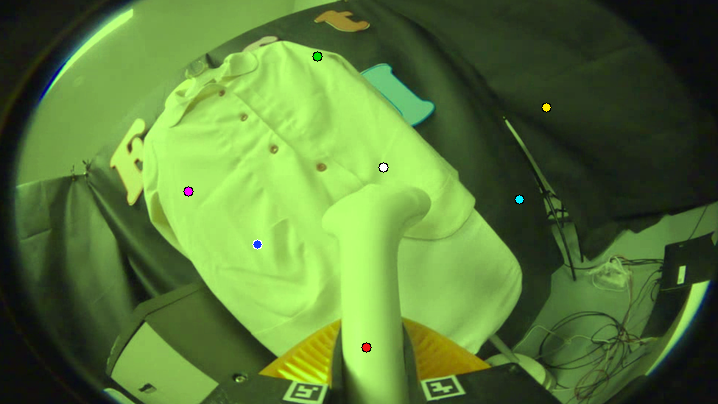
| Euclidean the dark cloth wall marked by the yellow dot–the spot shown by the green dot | 75cm |
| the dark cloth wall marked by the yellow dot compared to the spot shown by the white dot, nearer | The spot shown by the white dot |
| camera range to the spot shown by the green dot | 38cm |
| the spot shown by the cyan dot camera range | 77cm |
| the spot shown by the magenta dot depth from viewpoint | 31cm |
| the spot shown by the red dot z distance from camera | 9cm |
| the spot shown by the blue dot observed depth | 30cm |
